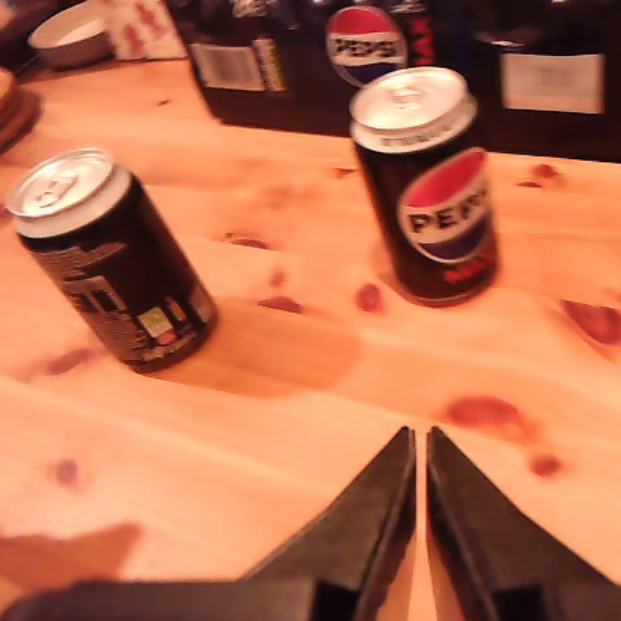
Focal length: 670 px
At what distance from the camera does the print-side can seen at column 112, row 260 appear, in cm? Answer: Roughly 33.1 centimetres
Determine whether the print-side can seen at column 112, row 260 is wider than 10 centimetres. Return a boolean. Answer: False
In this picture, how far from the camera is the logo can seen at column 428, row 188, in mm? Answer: Roughly 316 millimetres
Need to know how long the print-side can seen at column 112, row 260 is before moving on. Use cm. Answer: Roughly 12.6 centimetres
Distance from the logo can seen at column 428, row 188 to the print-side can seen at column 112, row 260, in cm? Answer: Roughly 16.0 centimetres
